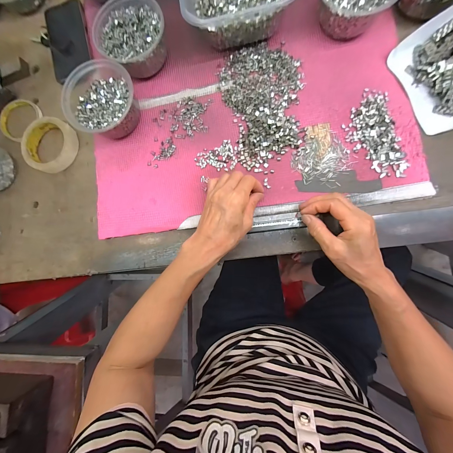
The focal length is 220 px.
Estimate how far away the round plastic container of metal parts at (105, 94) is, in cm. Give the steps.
Endpoints: (106, 59), (106, 137)
True size: about 13.1 cm
Size in the image = 137 - 59 = 78 px
Distance = focal length * true size / size in the image = 220 * 13.1 / 78 = 36.9 cm
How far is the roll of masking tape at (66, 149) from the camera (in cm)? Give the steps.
Endpoints: (20, 145), (79, 145)
True size: about 10.9 cm
Size in the image = 79 - 20 = 59 px
Distance = focal length * true size / size in the image = 220 * 10.9 / 59 = 40.6 cm
